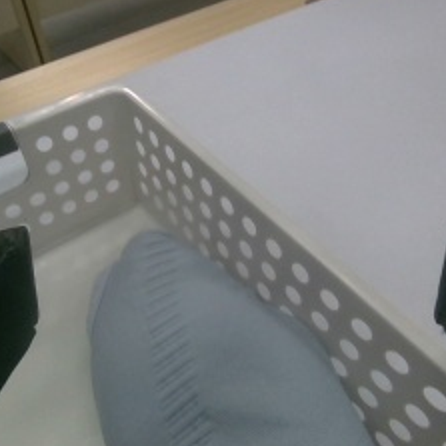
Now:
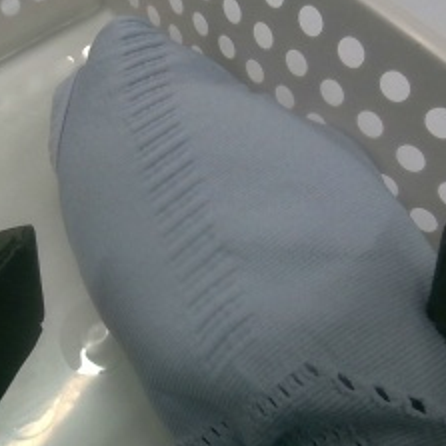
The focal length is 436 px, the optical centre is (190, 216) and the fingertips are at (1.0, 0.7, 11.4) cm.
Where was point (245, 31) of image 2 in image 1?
[234, 243]
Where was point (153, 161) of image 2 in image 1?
[159, 342]
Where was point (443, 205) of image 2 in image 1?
[376, 387]
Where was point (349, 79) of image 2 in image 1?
[302, 288]
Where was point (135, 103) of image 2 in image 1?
[151, 296]
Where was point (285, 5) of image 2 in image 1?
[257, 235]
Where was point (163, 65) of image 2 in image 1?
[173, 266]
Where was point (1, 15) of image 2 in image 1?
[61, 212]
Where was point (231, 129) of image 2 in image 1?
[217, 321]
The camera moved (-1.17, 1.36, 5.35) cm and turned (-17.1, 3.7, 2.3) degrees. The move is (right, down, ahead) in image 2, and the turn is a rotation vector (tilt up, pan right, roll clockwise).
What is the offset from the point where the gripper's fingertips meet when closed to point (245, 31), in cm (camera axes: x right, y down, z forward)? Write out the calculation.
Same point in image 1: (234, 243)
Lens distortion: small
Corrected for the turn = (234, 243) rotated by (17.1, -3.7, -2.3) degrees = (205, 110)
Disparity in y = 110 - 31 = 79 px
Pixels from centre = 110 - 216 = -106 px
Depth = (focal length · move down - pixels from centre · move ahead) / disparity = (436 · 1.36 - (-106) · 5.35) / 79 = (592.96 - (-567.1)) / 79 = 1160.06 / 79 = 14.7 cm
Right of the camera = (x - centre x) · depth / focal length = (245 - 190) · 14.7 / 436 = 1.9 cm
Down from the camera = (y - centre y) · depth / focal length = (31 - 216) · 14.7 / 436 = -6.2 cm
From the fingertips = (right, down, depth) - fingertips = (1.9, -6.2, 14.7) - (1.0, 0.7, 11.4) = (0.9, -6.9, 3.3) cm
If I closed now, would that point be between the fingertips? no
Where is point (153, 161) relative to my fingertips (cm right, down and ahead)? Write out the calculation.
Same point in image 1: (159, 342)
Lens distortion: small
Corrected for the turn = (159, 342) rotated by (17.1, -3.7, -2.3) degrees = (134, 211)
Disparity in y = 211 - 161 = 50 px
Pixels from centre = 211 - 216 = -5 px
Depth = (focal length · move down - pixels from centre · move ahead) / disparity = (436 · 1.36 - (-5) · 5.35) / 50 = (592.96 - (-26.75)) / 50 = 619.71 / 50 = 12.4 cm
Right of the camera = (x - centre x) · depth / focal length = (153 - 190) · 12.4 / 436 = -1.1 cm
Down from the camera = (y - centre y) · depth / focal length = (161 - 216) · 12.4 / 436 = -1.6 cm
From the fingertips = (right, down, depth) - fingertips = (-1.1, -1.6, 12.4) - (1.0, 0.7, 11.4) = (-2.1, -2.3, 1.0) cm
If I closed now, would that point be between the fingertips? no
